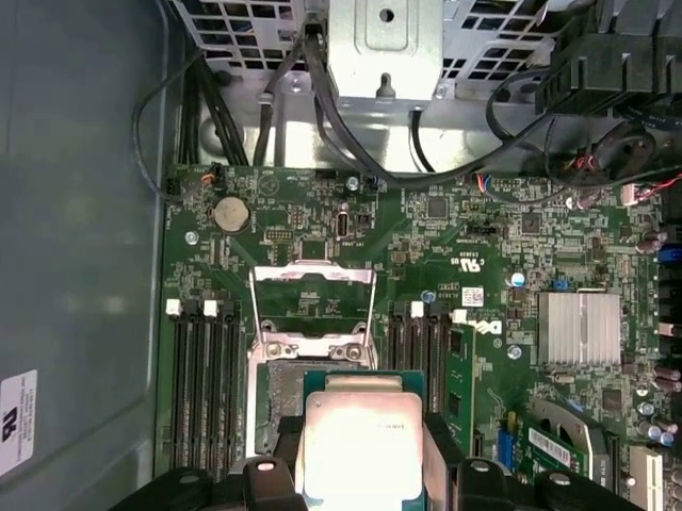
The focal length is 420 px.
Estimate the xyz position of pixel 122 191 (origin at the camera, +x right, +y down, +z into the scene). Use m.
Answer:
(-0.105, -0.033, 0.203)

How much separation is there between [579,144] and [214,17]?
0.23m

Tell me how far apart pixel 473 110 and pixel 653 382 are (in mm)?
203

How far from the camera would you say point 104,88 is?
0.18 metres

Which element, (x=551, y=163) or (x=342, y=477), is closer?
(x=342, y=477)

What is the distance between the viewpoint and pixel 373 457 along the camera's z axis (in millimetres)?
149

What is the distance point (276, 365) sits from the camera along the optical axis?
0.24 m

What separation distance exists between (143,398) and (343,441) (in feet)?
0.45

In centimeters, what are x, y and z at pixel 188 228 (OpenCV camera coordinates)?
(-8.9, -1.9, 25.0)

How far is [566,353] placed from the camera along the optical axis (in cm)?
24.3

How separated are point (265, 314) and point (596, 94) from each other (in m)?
0.20

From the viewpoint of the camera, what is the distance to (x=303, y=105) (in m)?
0.27

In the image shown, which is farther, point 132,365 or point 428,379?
point 428,379

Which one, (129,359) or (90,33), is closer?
(90,33)

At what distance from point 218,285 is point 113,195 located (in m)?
0.08

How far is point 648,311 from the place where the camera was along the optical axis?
0.845ft

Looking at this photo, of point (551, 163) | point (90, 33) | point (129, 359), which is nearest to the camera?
point (90, 33)

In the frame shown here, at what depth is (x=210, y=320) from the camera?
24.1 cm

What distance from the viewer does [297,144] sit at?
269 mm

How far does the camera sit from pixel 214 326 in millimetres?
243

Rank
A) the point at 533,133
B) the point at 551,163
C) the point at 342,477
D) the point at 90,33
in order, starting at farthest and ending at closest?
the point at 551,163 → the point at 533,133 → the point at 90,33 → the point at 342,477

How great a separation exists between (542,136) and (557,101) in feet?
0.21

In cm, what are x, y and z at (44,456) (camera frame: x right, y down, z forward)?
(-10.5, 7.0, 15.0)
